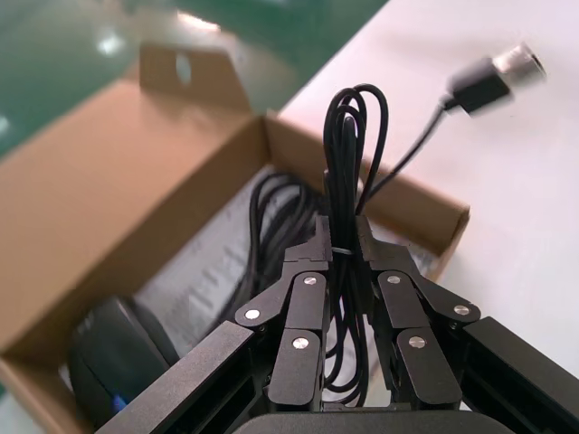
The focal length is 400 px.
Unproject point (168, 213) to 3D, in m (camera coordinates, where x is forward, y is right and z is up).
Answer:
(0.311, -0.093, 0.002)

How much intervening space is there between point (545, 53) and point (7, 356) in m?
0.544

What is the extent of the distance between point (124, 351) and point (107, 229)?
9.3 centimetres

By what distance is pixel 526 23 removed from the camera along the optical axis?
0.438 meters

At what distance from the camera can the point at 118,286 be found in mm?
301

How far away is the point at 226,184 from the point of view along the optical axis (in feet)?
1.129

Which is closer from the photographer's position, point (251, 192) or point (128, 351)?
point (128, 351)

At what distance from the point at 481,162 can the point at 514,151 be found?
0.106ft

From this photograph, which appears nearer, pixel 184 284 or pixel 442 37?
pixel 184 284

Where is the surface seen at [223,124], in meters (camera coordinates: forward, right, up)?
(0.340, -0.055, 0.079)

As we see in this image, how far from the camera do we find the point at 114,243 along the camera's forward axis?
0.287m

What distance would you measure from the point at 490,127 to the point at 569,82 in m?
0.105

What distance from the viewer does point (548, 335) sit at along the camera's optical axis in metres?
0.250

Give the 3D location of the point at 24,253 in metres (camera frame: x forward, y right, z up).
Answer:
(0.297, -0.192, -0.027)

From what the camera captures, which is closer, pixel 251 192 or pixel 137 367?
pixel 137 367

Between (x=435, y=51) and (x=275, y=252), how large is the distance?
11.96 inches

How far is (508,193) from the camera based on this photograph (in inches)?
12.48

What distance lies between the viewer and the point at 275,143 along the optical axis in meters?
0.350

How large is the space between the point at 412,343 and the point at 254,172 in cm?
28.7

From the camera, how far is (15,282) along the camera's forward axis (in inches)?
11.13

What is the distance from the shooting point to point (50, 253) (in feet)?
0.962
